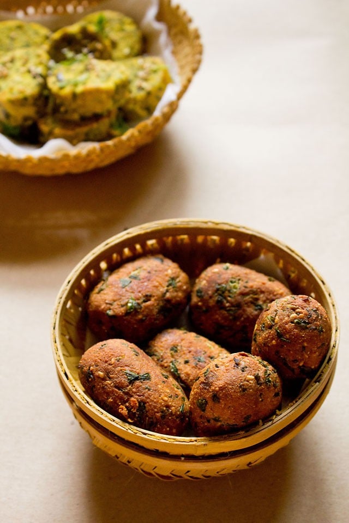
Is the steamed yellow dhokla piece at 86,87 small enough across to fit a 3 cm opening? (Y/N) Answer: N
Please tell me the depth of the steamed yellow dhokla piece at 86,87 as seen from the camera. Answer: 57.0 cm, roughly.
